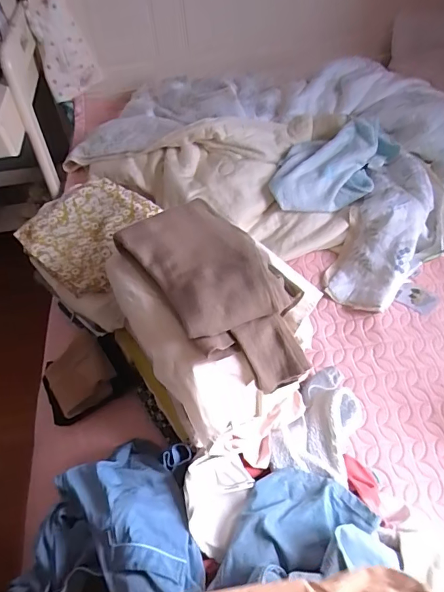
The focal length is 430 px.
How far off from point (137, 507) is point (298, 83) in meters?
0.998

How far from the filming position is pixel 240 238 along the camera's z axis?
1.883 ft

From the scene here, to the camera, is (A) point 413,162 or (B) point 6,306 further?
(B) point 6,306

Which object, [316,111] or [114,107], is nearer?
[316,111]

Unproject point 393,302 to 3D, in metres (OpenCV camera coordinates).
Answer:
(0.355, 0.013, 0.883)

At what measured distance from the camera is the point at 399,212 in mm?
866

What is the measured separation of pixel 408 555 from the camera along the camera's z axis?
533 mm

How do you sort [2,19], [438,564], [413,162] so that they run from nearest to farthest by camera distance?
[438,564] < [413,162] < [2,19]

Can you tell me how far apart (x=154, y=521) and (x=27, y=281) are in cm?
127.0

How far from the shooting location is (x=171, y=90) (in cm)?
118.4

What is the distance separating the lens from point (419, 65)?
1.231 meters

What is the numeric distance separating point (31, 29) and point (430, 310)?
1.260 meters

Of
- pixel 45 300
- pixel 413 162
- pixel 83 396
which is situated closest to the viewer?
pixel 83 396

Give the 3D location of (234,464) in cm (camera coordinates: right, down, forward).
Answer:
(1.7, 24.0, 60.8)

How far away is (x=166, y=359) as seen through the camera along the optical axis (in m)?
0.554

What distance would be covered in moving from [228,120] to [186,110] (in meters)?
0.130

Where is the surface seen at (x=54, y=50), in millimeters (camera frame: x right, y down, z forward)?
(-479, -702, 1219)

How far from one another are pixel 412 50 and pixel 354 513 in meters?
1.244

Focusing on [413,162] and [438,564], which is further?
[413,162]

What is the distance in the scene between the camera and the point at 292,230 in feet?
3.109

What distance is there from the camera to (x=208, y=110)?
105.7 centimetres

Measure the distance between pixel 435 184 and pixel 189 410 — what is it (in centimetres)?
74.7

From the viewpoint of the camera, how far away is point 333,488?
1.907 feet
